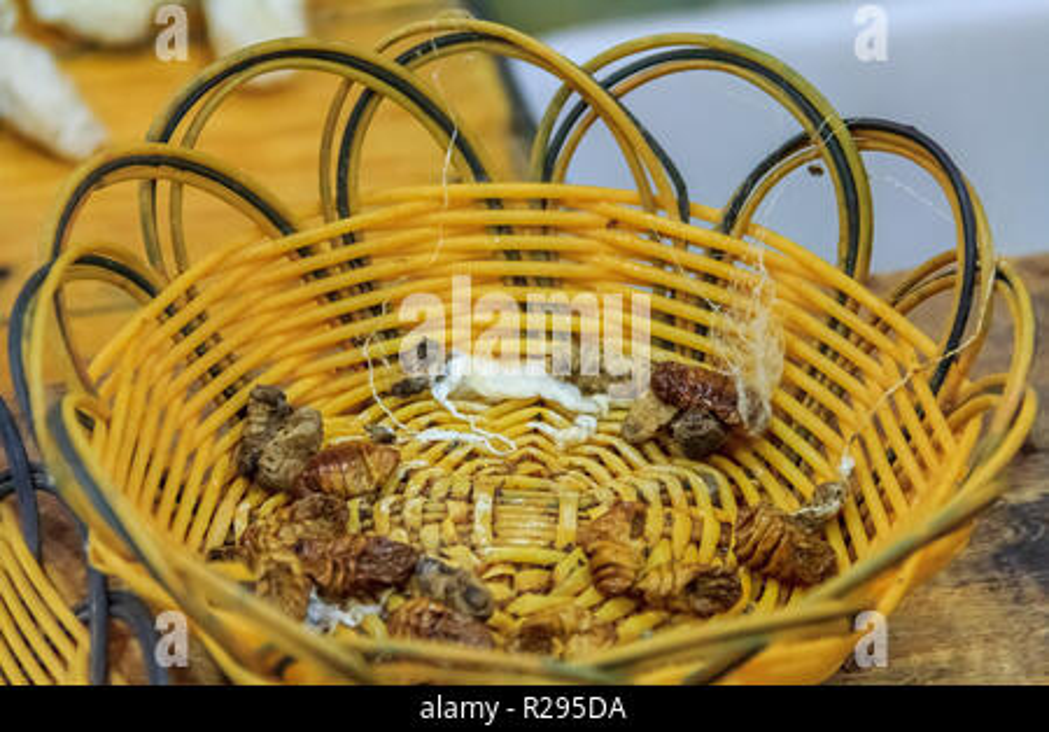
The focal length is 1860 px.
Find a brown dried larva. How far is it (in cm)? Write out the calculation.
Position in the image: (357, 565)
Edges: (301, 562), (416, 562)
Span in the image = 416 - 301 = 115 px
Actual span ~ 2.4 cm
Distance = focal length * actual span / span in the image = 1860 * 2.4 / 115 = 38.8 cm
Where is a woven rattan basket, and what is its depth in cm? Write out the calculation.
Position in the image: (523, 250)
Edges: (12, 341), (1033, 397)
Span in the image = sqrt((1033 - 12)**2 + (397 - 341)**2) = 1023 px
Actual span ~ 23.5 cm
Distance = focal length * actual span / span in the image = 1860 * 23.5 / 1023 = 42.7 cm
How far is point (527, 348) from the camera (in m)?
0.458
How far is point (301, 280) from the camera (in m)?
0.452
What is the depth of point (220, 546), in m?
0.415
